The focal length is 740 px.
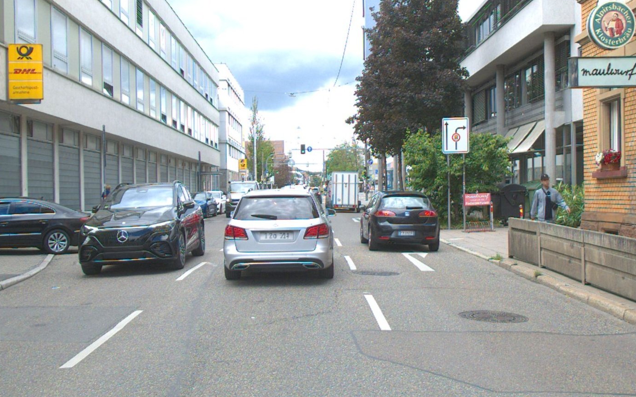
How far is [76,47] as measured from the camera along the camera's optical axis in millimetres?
29989

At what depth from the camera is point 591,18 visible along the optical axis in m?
12.9

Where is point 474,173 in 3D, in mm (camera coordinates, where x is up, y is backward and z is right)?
(887, -27296, 5798)

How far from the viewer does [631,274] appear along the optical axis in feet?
31.8

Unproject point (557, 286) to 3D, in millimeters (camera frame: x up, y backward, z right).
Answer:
(-1305, -11547, 3734)

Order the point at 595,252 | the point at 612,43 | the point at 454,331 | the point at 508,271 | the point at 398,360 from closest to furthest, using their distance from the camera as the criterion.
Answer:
the point at 398,360 → the point at 454,331 → the point at 595,252 → the point at 612,43 → the point at 508,271

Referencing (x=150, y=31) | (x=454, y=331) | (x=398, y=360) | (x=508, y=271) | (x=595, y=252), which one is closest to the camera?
(x=398, y=360)

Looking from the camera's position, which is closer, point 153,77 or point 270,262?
point 270,262

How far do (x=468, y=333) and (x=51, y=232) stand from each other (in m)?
14.3

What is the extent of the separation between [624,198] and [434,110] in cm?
2022

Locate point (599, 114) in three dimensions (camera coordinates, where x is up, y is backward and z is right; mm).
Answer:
(1632, -14971, 5709)

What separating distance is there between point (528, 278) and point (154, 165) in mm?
38906

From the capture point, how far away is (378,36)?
42548mm

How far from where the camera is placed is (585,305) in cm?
993

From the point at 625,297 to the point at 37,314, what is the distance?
25.8 ft

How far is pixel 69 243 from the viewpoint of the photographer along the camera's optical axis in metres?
19.6

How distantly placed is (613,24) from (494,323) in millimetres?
6705

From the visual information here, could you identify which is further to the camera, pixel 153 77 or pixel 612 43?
pixel 153 77

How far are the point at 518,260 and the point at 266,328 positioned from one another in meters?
7.41

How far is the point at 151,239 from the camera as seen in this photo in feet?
47.1

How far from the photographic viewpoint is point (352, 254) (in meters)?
17.0

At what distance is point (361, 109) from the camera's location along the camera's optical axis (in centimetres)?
4375

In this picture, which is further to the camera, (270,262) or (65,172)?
(65,172)
